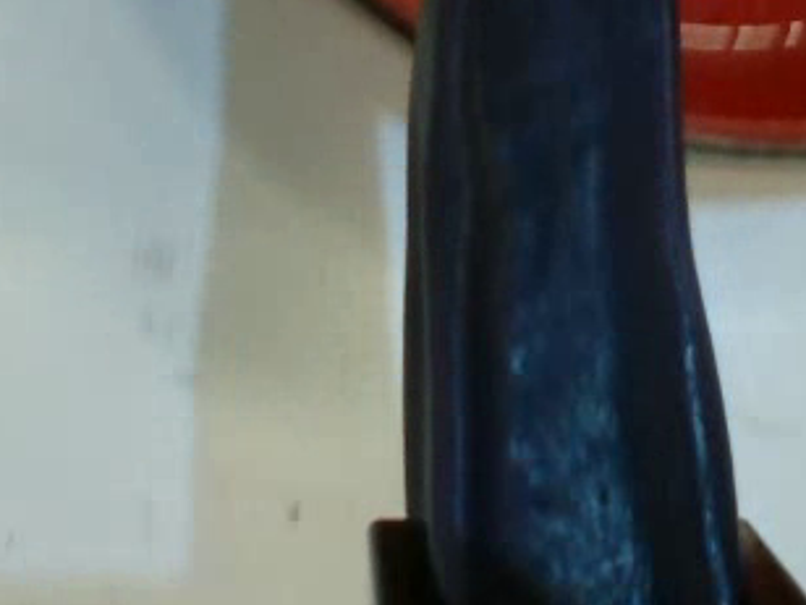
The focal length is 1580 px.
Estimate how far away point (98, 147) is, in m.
0.34
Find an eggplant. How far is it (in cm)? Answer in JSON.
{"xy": [571, 491], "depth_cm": 15.7}
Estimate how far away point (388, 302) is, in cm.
33.7
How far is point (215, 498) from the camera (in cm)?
33.4
